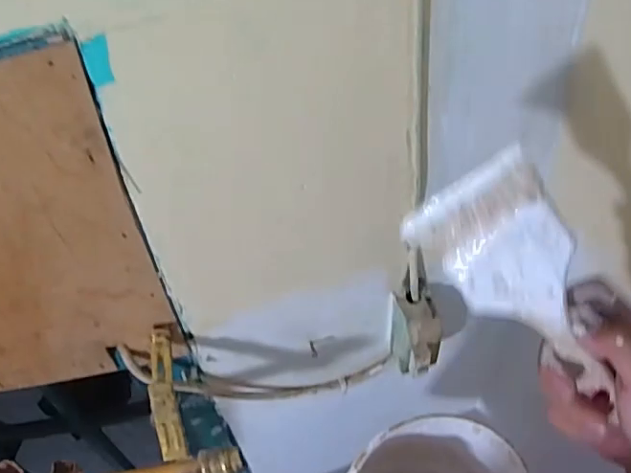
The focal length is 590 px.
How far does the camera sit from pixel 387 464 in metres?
0.68

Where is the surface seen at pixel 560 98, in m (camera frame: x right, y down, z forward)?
(0.237, -0.126, 0.523)

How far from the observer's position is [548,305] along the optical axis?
0.33m

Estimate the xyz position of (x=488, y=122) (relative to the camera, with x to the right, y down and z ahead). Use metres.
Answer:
(0.162, -0.102, 0.525)

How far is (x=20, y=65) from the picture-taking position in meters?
0.34

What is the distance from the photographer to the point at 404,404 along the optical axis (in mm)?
845

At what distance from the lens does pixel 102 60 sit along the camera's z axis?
1.189 feet

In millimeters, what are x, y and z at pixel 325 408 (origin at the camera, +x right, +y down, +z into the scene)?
(14, 236, 784)

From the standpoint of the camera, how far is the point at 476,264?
13.27 inches

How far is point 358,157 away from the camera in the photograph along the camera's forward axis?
1.607 feet

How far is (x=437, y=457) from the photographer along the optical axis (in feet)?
2.20

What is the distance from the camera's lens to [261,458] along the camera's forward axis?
880mm

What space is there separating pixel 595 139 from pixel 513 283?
0.25 m
